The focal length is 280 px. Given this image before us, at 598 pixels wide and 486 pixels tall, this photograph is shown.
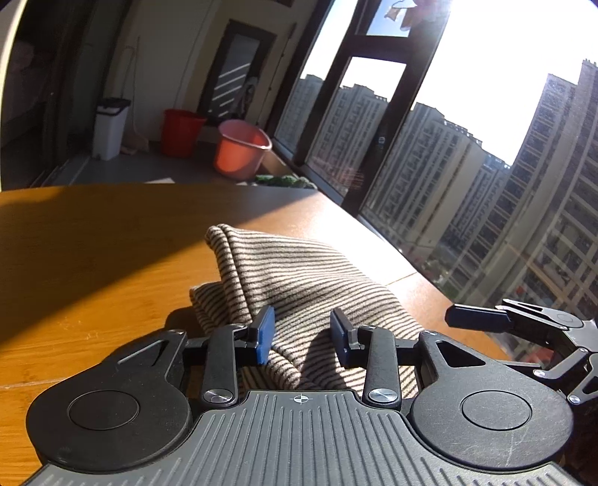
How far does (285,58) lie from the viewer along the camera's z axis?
2058 millimetres

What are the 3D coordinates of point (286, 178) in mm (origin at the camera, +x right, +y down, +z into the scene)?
(-76, -434, 1713)

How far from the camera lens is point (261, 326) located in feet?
0.359

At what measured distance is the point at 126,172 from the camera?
4.835ft

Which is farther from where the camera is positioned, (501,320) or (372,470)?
(501,320)

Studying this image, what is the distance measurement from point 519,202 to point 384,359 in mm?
1164

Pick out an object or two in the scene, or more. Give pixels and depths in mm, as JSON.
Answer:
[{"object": "folded striped garment", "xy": [299, 284], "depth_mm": 161}, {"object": "pink plastic bucket", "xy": [242, 148], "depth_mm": 1814}, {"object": "white lidded bin", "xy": [111, 128], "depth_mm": 1359}, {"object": "wooden counter", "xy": [93, 262], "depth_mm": 198}, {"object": "red bucket", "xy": [182, 132], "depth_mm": 1816}]

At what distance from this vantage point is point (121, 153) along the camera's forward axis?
5.342ft

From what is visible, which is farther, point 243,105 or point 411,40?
point 243,105

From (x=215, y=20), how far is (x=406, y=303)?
95.31 inches

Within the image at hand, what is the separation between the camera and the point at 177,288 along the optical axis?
0.217 meters

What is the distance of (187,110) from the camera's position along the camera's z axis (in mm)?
2001

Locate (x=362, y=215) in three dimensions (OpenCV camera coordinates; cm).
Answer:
(33.7, -17.7, 146.5)

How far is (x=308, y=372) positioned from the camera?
0.122 metres

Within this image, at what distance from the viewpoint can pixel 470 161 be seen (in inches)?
39.36

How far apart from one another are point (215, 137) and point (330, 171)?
110.4cm

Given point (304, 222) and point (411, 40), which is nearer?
point (304, 222)

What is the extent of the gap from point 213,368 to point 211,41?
247.4 centimetres
